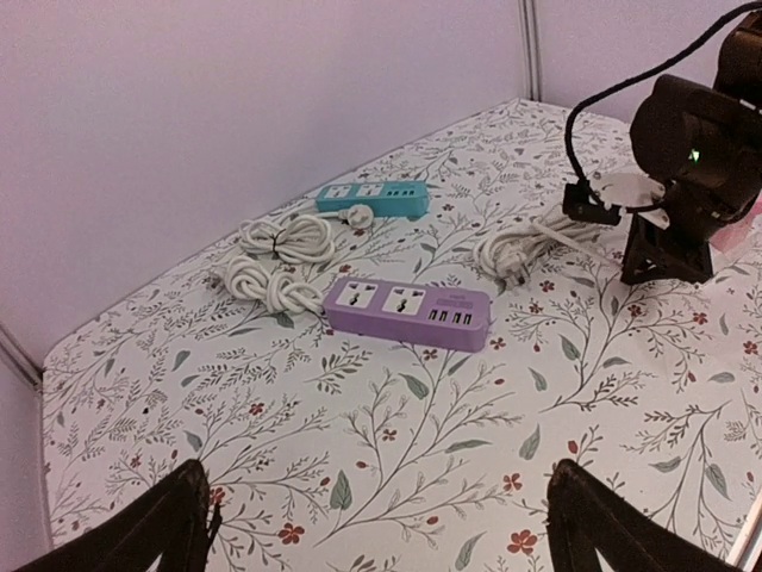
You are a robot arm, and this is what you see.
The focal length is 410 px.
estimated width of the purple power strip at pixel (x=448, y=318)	5 centimetres
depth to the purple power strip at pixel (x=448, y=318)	35 centimetres
